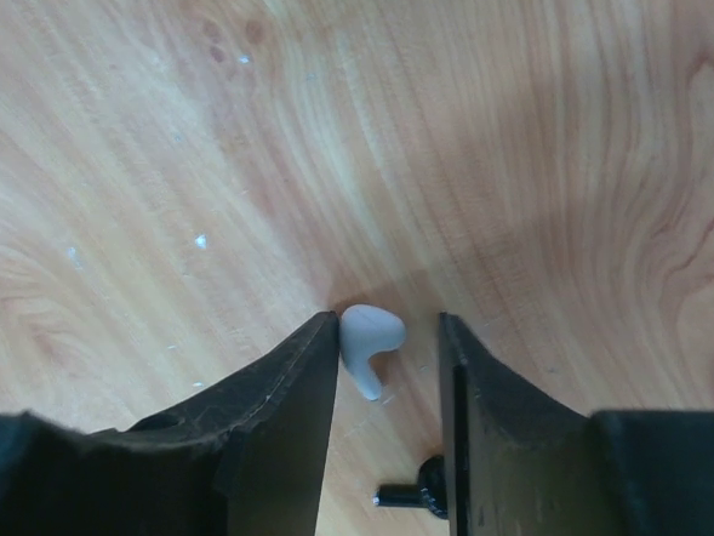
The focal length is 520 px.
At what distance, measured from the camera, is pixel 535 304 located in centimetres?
14.4

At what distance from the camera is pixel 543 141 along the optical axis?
5.07 inches

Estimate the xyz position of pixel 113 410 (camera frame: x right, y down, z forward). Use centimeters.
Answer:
(-7.9, 4.7, 17.8)

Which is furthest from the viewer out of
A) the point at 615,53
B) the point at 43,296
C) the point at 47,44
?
the point at 43,296

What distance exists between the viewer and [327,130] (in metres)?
0.137

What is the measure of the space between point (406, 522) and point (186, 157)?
0.136 m

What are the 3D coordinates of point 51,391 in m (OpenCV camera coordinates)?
(-0.099, 0.040, 0.179)

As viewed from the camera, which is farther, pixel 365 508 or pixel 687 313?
pixel 365 508

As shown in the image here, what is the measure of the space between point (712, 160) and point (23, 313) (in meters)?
0.203

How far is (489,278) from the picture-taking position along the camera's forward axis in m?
0.143

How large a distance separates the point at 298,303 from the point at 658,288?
102mm

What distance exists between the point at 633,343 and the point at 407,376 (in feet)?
0.218

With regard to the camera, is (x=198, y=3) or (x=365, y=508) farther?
(x=365, y=508)

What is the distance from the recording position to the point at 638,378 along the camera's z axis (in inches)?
5.77

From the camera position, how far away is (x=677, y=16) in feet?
0.376

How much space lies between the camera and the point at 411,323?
151mm

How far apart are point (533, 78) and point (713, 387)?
104 millimetres

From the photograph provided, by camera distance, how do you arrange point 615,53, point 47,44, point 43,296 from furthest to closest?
point 43,296
point 47,44
point 615,53

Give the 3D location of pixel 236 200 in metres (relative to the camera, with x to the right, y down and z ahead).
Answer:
(-0.033, -0.019, 0.147)

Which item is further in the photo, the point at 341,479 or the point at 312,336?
the point at 341,479

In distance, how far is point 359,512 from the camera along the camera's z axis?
0.178m

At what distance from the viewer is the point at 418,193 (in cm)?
13.8
